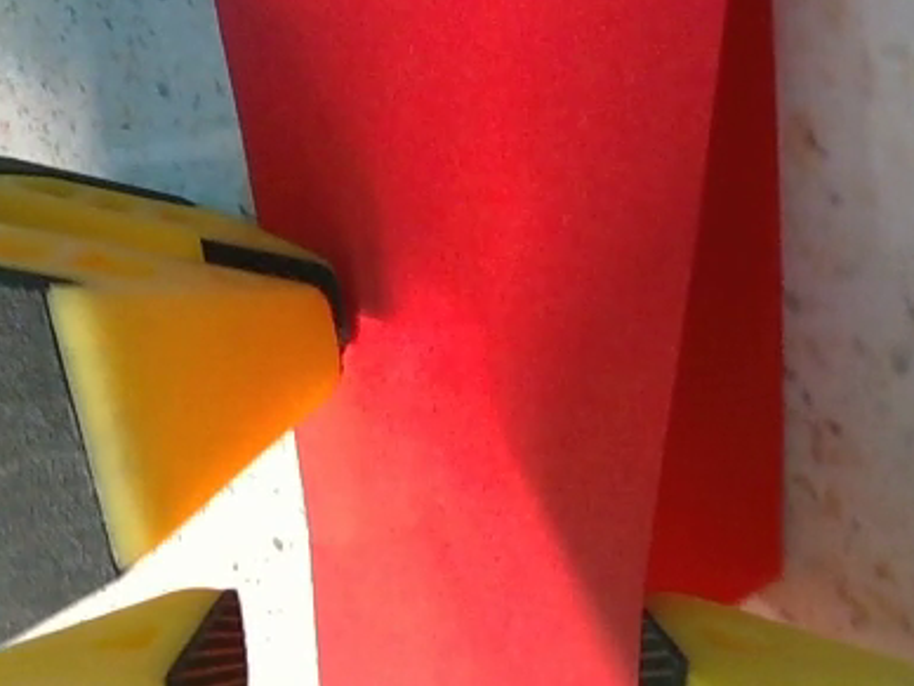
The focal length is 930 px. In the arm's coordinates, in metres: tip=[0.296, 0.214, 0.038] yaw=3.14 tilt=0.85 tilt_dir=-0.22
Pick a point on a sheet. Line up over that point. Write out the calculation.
Sheet: pixel (479, 187)
Where the gripper would land: (589, 535)
Error right in the image ≈ -0.020 m
Error up in the image ≈ 0.039 m
Image right, in the arm's axes = (cos(yaw), sin(yaw)) = (cos(3.14), sin(3.14)) = (-1.000, 0.002)
Image up, in the arm's axes = (-sin(yaw), cos(yaw)) = (-0.002, -1.000)
Move = error right · image right + error up · image up = -0.020 · (-1.000, 0.002) + 0.039 · (-0.002, -1.000) = (0.020, -0.039) m
Goal = tip + move = (0.296, 0.214) + (0.020, -0.039) = (0.316, 0.175) m
Length of the move = √(0.020² + (-0.039)²) = 0.044 m
Lined up to begin with (within 0.02 m)? 0.044 ≥ 0.02, so no
